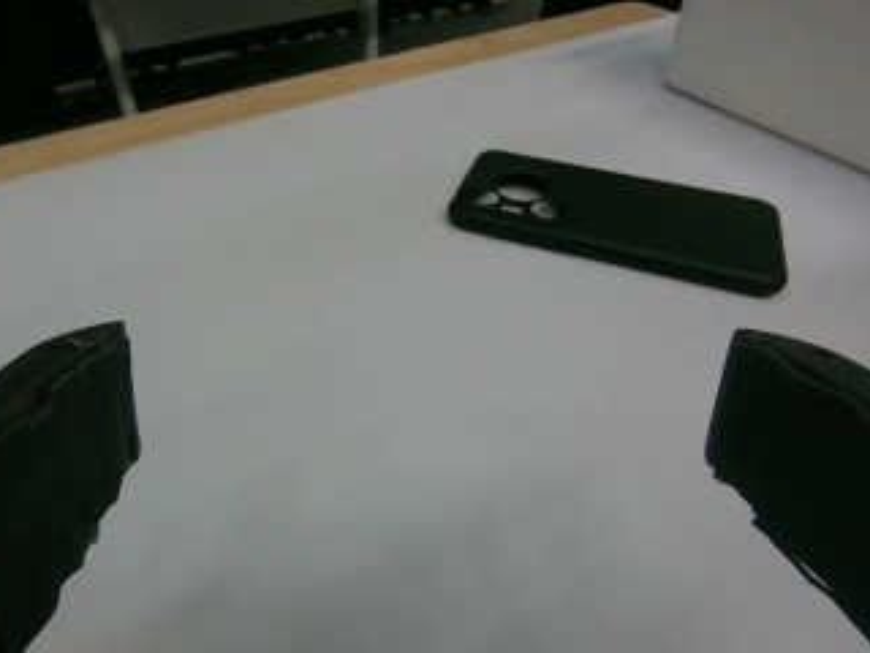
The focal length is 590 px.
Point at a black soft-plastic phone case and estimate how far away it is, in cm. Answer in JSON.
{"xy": [691, 235], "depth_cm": 29.4}
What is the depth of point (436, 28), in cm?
229.7
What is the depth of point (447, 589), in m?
0.182
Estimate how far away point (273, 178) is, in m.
0.357
